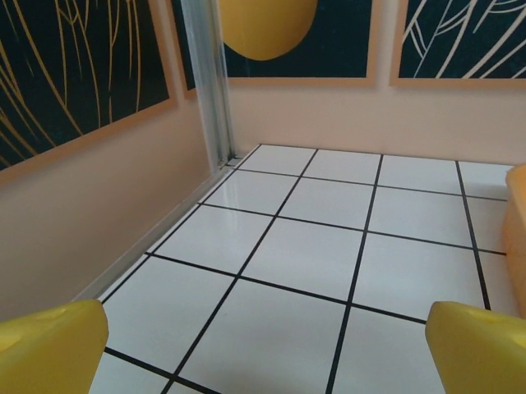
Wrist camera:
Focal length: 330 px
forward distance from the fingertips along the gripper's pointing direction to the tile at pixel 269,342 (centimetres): 9.6
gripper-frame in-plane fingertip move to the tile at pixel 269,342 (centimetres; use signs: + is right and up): (0.4, -12.6)
